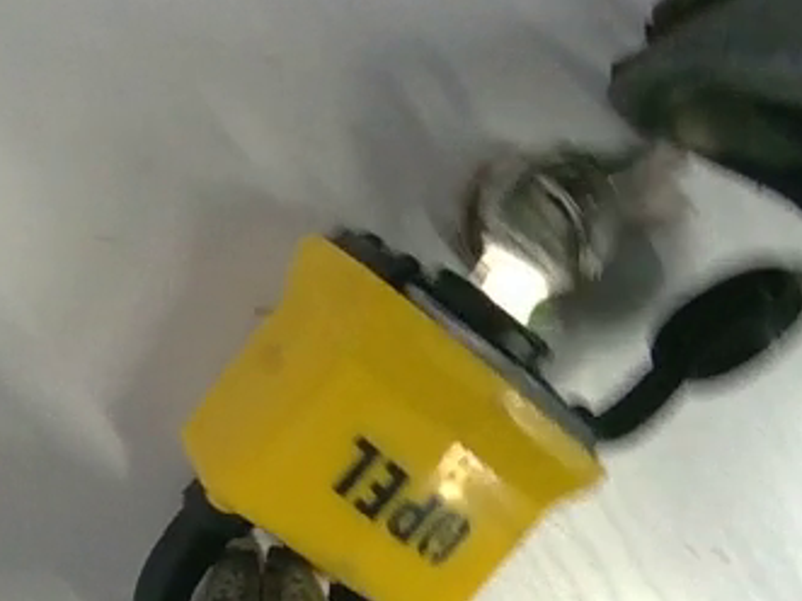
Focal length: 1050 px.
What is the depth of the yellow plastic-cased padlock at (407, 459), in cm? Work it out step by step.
Real size ≈ 4.3 cm
Edges: (240, 350), (522, 534)
Apparent size = sqrt((522 - 240)^2 + (534 - 350)^2) = 337 px
Distance = focal length * real size / apparent size = 1050 * 4.3 / 337 = 13.4 cm
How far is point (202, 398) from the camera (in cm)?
13.8
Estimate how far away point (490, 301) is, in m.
0.135
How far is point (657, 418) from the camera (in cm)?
15.4
